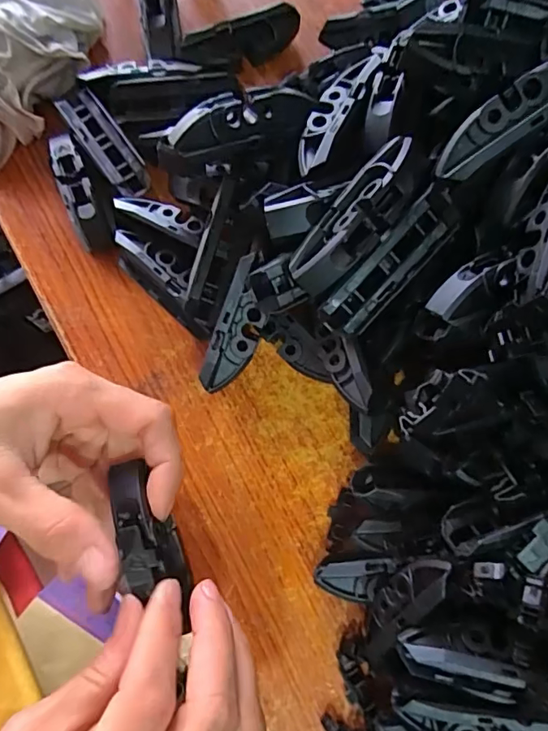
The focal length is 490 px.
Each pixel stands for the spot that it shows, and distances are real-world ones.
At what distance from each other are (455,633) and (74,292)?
246mm

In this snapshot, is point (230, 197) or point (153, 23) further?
point (153, 23)

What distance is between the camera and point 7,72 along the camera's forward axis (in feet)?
0.933

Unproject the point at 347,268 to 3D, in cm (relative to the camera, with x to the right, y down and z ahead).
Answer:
(3.0, -3.9, 19.9)

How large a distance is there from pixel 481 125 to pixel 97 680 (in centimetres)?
24.8

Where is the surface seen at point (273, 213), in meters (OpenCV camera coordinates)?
(0.000, -0.063, 0.209)

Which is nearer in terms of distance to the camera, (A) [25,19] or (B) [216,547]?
(B) [216,547]

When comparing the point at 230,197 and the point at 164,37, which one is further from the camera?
the point at 164,37

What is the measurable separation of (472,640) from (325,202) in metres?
0.181

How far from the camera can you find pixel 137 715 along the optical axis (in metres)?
0.145

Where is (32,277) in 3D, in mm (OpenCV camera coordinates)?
(-130, -47, 280)

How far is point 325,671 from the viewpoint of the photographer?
0.721 feet

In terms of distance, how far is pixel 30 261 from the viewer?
28.1 cm

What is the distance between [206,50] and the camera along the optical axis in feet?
0.970

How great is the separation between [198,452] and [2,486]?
95 mm

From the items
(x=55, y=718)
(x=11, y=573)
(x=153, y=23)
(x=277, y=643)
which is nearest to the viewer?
(x=55, y=718)

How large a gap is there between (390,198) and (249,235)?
7.5 centimetres

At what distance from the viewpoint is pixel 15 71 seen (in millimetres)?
286

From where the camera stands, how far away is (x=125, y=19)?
341 millimetres

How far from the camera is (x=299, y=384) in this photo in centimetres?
25.8

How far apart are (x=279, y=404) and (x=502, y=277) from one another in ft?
0.400

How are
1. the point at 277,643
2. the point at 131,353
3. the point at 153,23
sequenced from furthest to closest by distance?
1. the point at 153,23
2. the point at 131,353
3. the point at 277,643

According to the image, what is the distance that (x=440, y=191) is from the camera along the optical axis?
0.672 feet
